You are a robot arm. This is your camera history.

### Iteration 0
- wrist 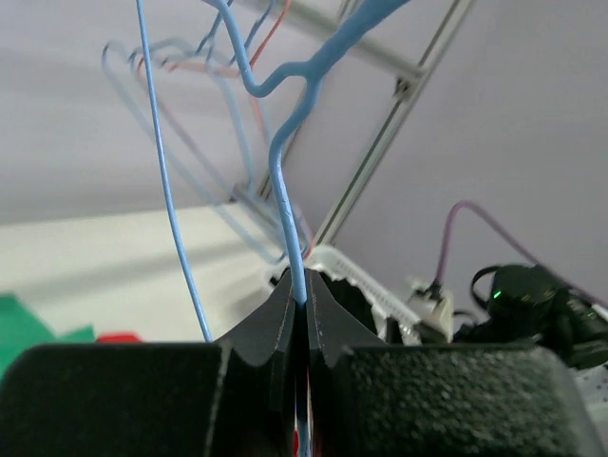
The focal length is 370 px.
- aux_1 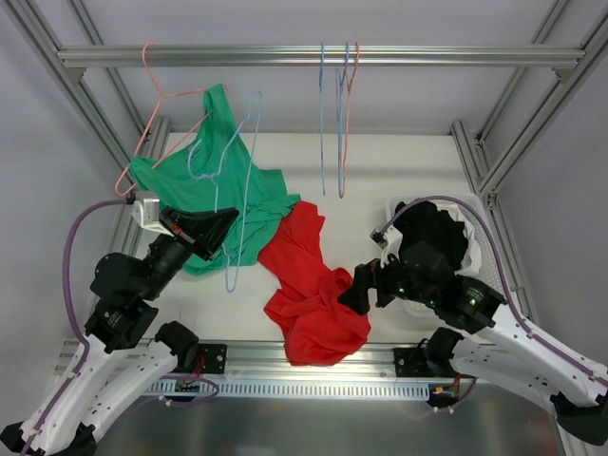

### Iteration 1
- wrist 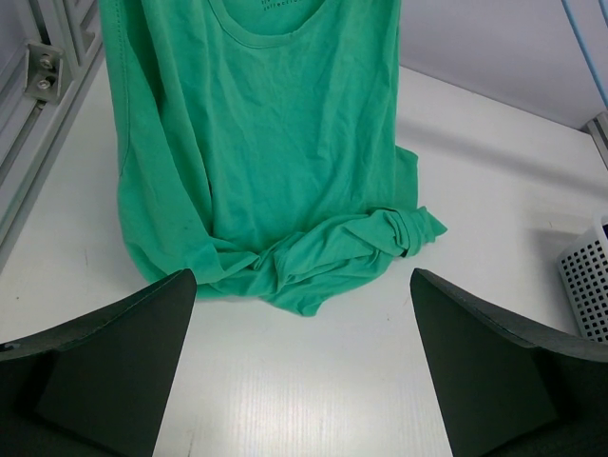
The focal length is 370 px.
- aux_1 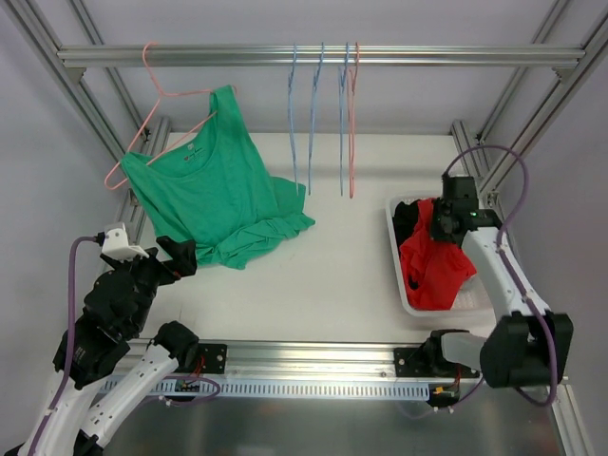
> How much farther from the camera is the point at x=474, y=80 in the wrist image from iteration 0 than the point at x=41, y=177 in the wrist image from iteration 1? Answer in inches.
14.2 in
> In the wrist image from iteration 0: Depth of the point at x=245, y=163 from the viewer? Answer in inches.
40.7 in
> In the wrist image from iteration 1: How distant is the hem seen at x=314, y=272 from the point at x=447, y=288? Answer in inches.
11.7 in
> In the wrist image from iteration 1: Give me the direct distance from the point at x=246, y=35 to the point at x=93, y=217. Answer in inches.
10.1 in
